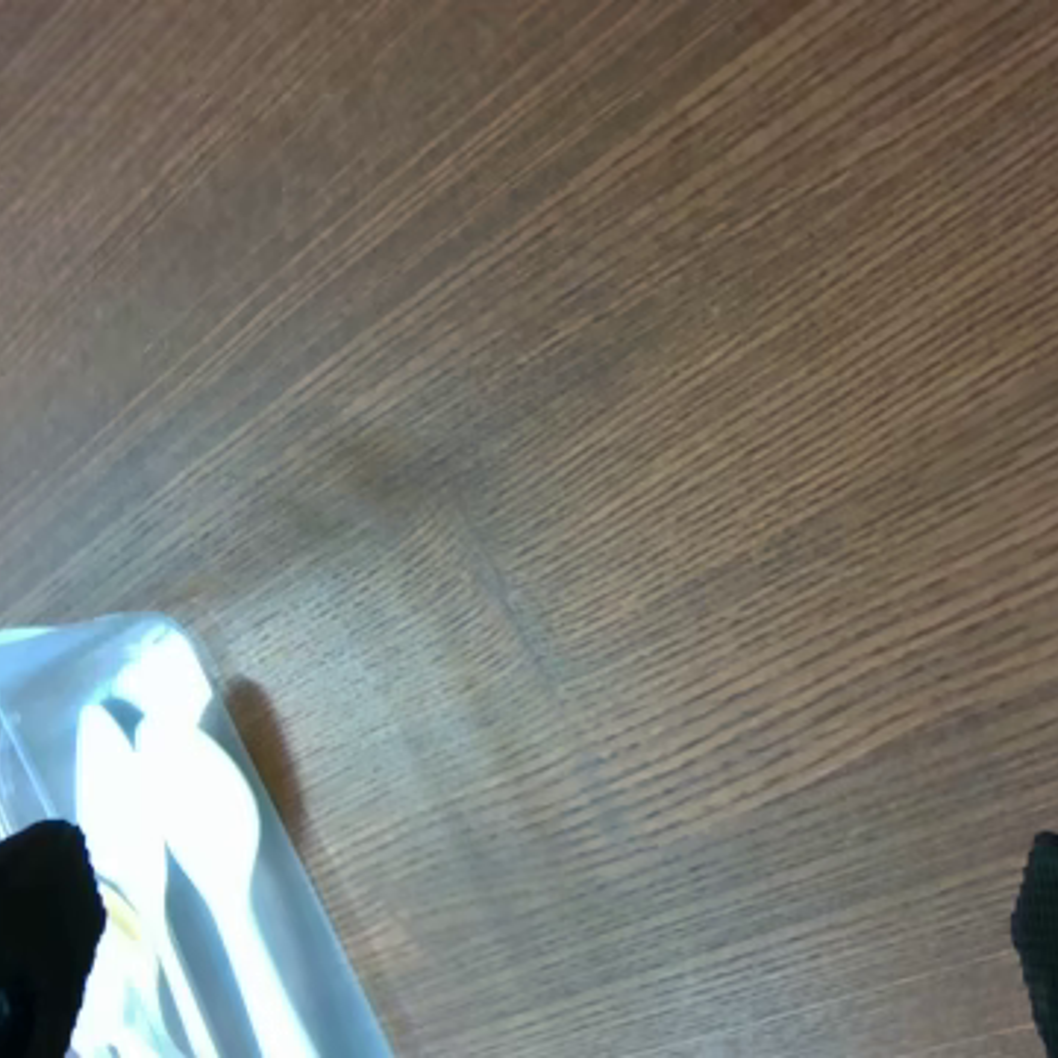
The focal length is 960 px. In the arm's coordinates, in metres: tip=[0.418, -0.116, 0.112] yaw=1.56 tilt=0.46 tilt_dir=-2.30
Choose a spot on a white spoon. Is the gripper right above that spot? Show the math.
White spoon: pixel (195, 780)
Spot straight below the gripper: (756, 618)
Gap right in the image ≈ -0.151 m
Gap up in the image ≈ -0.059 m
Image right, in the arm's axes = (cos(yaw), sin(yaw)) = (cos(1.56), sin(1.56)) = (0.011, 1.000)
Image up, in the arm's axes = (-sin(yaw), cos(yaw)) = (-1.000, 0.011)
Move = gap right · image right + gap up · image up = -0.151 · (0.011, 1.000) + (-0.059) · (-1.000, 0.011) = (0.057, -0.152) m
Target = tip + move = (0.418, -0.116) + (0.057, -0.152) = (0.475, -0.268) m
Length of the move = √(0.057² + (-0.152)²) = 0.162 m
Lined up (within 0.02 m)? 0.162 ≥ 0.02, so no
